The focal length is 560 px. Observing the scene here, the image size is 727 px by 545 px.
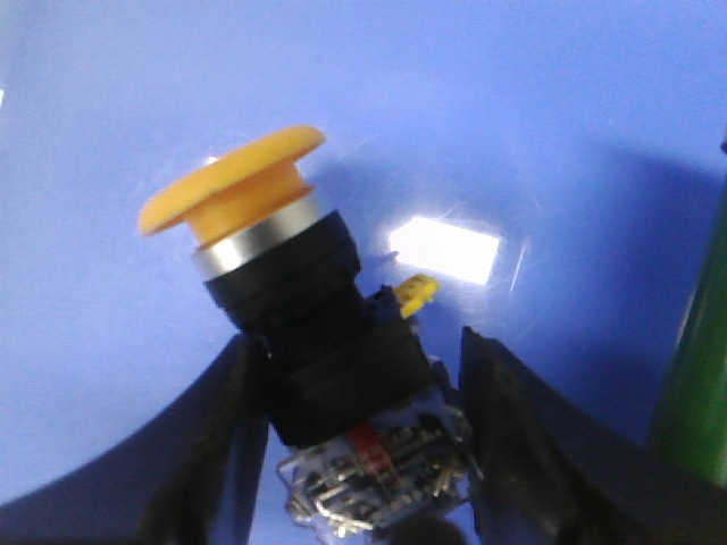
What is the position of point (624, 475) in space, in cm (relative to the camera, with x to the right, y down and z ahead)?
(3.3, 2.9, 7.2)

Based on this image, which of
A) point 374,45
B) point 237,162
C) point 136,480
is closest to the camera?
point 136,480

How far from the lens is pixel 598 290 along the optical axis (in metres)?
0.155

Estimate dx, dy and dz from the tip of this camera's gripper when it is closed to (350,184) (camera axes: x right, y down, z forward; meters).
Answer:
(-0.003, -0.051, 0.038)

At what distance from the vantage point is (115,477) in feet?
0.235

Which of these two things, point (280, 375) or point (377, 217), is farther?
point (377, 217)

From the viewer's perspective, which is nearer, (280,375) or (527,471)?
(527,471)

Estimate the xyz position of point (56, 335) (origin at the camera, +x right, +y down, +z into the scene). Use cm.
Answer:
(-8.4, 2.3, 15.5)

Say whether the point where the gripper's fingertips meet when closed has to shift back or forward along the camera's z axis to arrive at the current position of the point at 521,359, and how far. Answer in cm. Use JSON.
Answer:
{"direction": "forward", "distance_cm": 4.0}

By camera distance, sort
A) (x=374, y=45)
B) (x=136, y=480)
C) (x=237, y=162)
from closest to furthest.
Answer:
1. (x=136, y=480)
2. (x=237, y=162)
3. (x=374, y=45)

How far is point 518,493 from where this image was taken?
6.0 centimetres

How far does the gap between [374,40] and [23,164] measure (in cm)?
10.0

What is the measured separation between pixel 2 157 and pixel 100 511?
0.403 feet

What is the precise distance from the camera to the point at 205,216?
0.102 meters

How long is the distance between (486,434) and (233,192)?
6.6 cm

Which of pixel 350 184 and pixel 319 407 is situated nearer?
pixel 319 407

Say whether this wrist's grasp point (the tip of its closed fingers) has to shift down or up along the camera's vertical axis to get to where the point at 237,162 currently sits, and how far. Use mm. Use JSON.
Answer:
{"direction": "up", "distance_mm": 48}

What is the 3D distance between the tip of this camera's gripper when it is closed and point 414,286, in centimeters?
3.2

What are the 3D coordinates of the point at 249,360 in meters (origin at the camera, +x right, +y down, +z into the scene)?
(-0.023, 0.022, 0.112)

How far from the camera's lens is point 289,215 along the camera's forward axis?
0.103 metres

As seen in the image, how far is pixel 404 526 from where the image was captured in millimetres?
62

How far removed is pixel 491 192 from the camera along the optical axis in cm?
15.5

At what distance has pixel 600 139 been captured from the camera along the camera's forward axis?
0.504ft

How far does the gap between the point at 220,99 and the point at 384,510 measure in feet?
0.363

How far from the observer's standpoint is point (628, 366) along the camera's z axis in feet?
0.512

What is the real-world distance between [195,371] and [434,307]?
0.069 m

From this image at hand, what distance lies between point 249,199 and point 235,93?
62 mm
